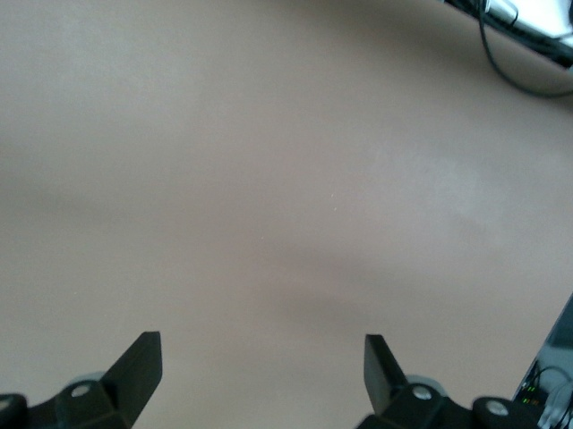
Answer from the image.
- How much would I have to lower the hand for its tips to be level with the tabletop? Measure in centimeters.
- 39.8 centimetres.
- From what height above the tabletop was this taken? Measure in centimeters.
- 54.7 centimetres.
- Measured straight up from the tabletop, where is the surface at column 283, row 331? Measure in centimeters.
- 0.0 centimetres.
